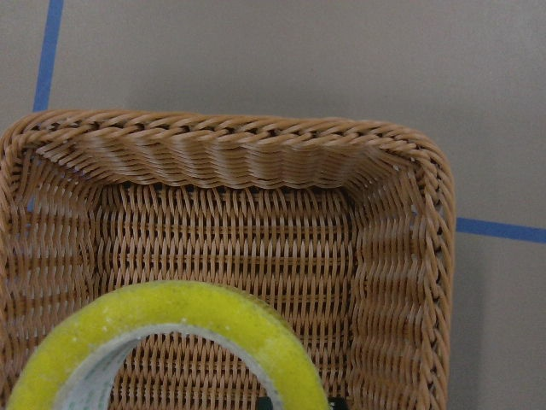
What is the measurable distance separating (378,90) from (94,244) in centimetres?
21.9

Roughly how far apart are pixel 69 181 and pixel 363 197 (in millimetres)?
182

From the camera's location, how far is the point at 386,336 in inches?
9.09

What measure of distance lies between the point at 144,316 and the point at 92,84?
0.21m

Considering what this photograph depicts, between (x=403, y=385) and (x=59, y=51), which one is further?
(x=59, y=51)

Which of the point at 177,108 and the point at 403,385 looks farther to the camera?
the point at 177,108

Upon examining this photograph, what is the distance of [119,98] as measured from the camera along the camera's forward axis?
27.6 centimetres

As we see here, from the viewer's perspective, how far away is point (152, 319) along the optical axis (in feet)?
0.41

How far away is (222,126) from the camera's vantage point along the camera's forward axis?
20.7cm

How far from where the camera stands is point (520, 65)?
10.79 inches

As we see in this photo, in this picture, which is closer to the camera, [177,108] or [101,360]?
[101,360]

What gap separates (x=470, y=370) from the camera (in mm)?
270

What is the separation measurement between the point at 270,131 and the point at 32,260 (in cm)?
15.2

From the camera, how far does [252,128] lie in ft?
0.68

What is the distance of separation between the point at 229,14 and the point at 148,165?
0.12 meters

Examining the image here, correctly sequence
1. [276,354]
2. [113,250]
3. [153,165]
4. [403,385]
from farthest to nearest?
[113,250] → [153,165] → [403,385] → [276,354]

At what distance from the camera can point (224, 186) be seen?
26.3 centimetres

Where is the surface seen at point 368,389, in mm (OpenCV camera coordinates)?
(58, 112, 242)

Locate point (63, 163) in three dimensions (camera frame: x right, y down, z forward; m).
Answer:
(-0.122, -0.025, 0.230)

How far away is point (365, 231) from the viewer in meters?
0.25

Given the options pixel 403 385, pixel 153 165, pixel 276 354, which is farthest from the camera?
pixel 153 165

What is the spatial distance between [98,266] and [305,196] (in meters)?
0.14

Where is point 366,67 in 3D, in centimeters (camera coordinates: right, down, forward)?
(6.5, -9.6, 27.5)
